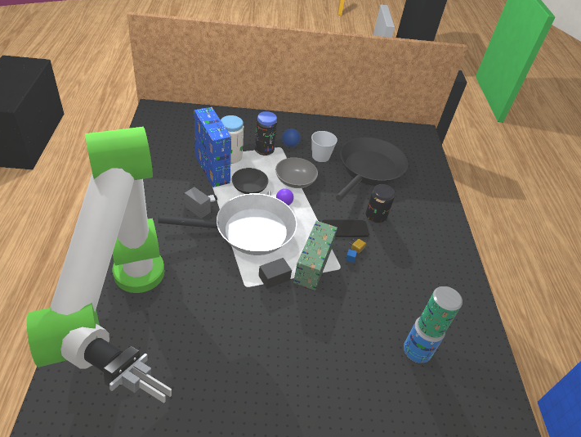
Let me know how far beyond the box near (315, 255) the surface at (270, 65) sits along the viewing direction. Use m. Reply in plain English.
About 0.50 metres further away.

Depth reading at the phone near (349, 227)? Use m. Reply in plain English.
Depth: 1.56 metres.

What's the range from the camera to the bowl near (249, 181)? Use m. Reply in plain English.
About 1.67 metres.

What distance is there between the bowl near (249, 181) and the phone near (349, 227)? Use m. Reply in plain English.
About 0.37 metres apart.

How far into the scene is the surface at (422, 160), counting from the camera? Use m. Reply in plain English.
It's 1.86 metres away.

